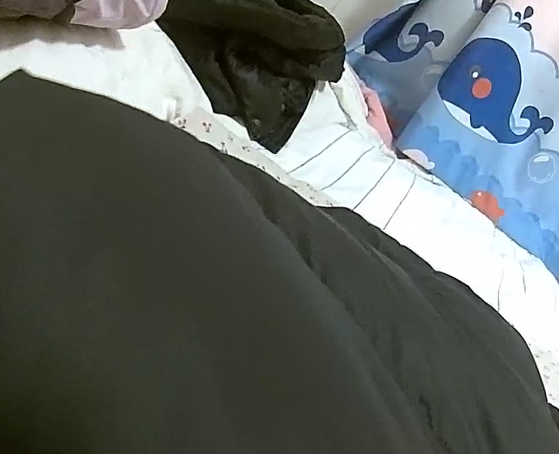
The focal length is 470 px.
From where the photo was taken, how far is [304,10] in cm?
69.1

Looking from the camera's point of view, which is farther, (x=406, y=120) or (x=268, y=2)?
(x=406, y=120)

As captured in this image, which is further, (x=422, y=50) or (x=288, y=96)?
(x=422, y=50)

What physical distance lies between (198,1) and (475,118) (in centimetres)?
70.2

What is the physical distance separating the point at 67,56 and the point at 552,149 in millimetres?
1047

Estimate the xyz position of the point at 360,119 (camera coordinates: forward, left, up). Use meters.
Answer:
(0.953, -0.166, 0.231)

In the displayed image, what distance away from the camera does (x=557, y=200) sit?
1012mm

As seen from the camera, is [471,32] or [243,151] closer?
[243,151]

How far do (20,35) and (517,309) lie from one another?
806mm

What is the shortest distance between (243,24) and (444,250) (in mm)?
484

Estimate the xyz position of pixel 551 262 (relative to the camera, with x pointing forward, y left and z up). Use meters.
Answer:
(1.055, -0.700, -0.057)

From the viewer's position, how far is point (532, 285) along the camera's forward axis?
2.713ft

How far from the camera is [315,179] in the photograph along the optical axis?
0.716m

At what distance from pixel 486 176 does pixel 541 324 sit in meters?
0.411

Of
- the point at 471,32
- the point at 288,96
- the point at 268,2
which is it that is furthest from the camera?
the point at 471,32

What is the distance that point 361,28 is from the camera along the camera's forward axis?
3.670 ft

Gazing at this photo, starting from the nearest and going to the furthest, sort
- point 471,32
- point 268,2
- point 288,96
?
point 268,2, point 288,96, point 471,32

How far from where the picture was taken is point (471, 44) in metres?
0.937

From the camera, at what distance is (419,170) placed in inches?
41.07

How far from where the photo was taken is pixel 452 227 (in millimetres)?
841

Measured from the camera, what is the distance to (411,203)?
2.662 feet

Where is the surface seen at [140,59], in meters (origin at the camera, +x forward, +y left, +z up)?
(0.433, 0.137, 0.175)

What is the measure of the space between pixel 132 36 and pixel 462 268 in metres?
0.608
